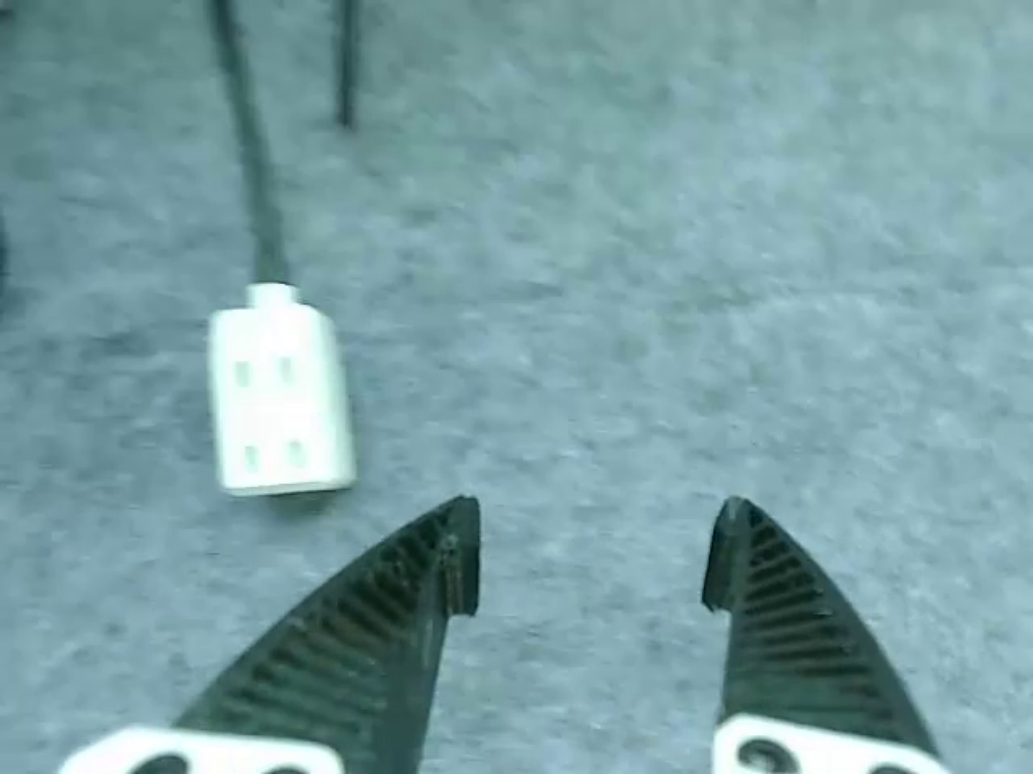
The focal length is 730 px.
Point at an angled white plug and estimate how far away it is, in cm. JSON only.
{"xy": [281, 415], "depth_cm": 19.4}
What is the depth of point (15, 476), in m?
0.21
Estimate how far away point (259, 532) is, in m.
0.21
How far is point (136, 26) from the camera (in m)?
0.21
